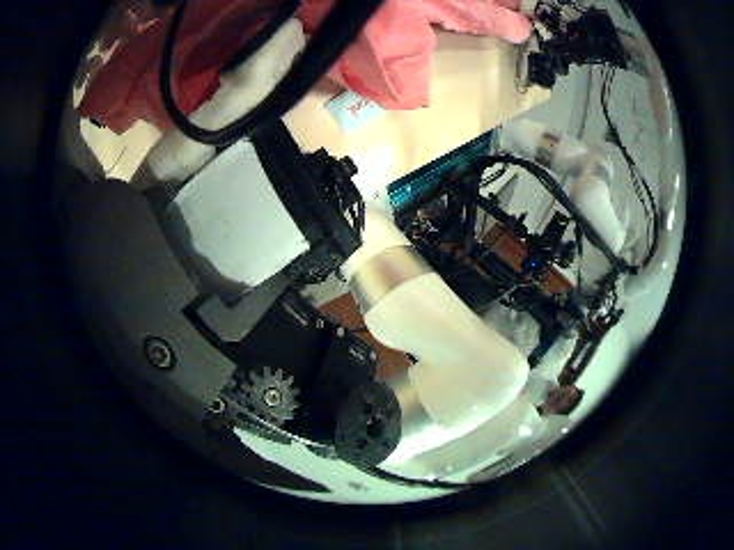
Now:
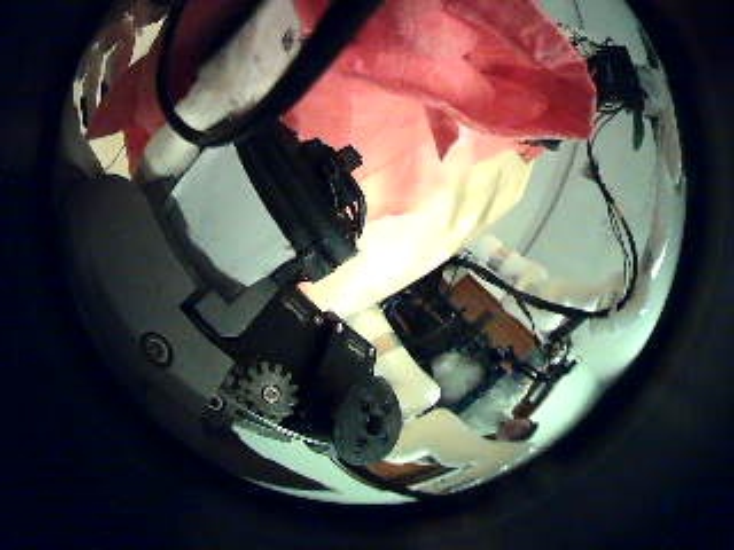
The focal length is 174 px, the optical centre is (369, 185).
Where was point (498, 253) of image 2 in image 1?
[546, 139]
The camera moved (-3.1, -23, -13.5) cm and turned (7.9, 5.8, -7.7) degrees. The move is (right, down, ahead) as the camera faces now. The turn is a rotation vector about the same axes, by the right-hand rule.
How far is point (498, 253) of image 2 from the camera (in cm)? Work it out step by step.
In image 1: (546, 139)
Lens distortion: too large to triangulate
Depth by eye ≈ 44.4 cm
